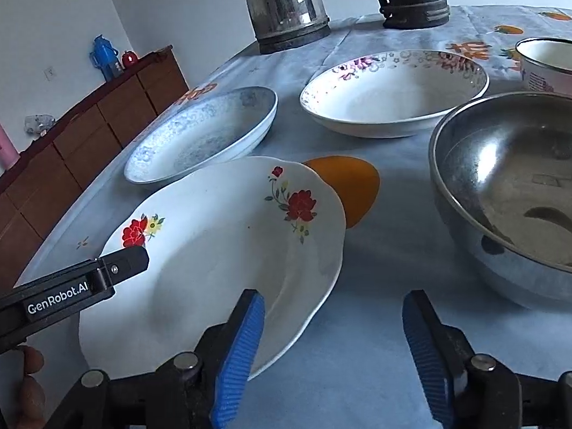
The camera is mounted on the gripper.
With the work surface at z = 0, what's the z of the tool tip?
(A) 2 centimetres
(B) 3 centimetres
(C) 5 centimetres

B

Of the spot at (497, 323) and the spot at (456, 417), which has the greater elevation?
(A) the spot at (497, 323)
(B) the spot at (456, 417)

B

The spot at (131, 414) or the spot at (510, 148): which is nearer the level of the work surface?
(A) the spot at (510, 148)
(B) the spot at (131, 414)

A

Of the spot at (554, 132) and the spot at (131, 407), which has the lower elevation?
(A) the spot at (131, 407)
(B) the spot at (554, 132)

B

